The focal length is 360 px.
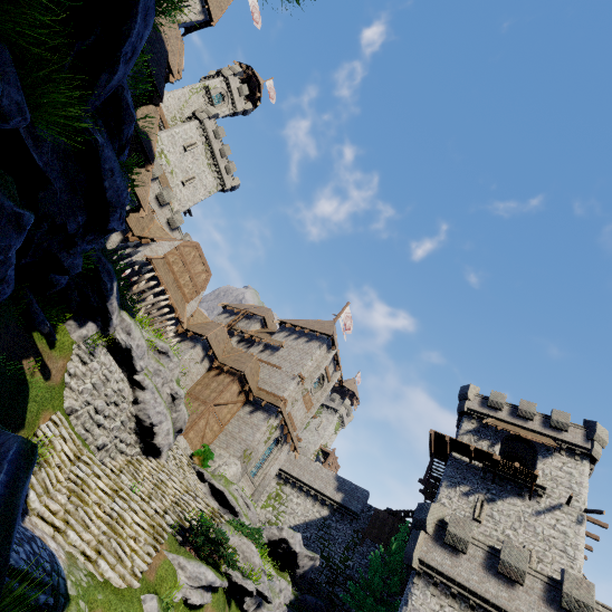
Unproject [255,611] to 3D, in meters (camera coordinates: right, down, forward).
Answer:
(-2.53, 14.84, 18.03)

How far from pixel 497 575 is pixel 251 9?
5125 centimetres

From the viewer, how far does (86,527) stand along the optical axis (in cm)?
1029

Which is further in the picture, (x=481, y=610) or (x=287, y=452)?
(x=287, y=452)

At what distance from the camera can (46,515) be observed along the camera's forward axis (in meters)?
9.44

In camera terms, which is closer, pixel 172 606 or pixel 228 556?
pixel 172 606

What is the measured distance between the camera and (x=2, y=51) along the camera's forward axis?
4.05 metres

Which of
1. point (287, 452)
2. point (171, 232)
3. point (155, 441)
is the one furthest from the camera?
point (171, 232)

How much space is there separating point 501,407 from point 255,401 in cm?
2354

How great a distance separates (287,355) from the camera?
115 feet

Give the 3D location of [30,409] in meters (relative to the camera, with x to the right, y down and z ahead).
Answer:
(-8.28, 3.07, 10.63)

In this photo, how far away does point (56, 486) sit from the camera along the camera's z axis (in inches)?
409

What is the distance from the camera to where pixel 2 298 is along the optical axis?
27.5ft

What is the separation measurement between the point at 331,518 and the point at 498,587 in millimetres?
20179

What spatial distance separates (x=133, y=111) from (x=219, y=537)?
46.5ft

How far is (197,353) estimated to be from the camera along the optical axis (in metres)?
29.6

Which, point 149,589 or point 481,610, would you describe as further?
point 481,610

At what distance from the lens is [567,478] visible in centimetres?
3027

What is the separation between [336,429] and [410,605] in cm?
5470

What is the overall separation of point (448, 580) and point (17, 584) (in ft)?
78.6

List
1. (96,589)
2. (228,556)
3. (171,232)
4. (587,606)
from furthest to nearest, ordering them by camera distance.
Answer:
(171,232)
(587,606)
(228,556)
(96,589)

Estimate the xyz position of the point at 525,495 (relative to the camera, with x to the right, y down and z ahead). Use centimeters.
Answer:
(1756, 1512, 2991)

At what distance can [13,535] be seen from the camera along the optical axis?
5013 millimetres
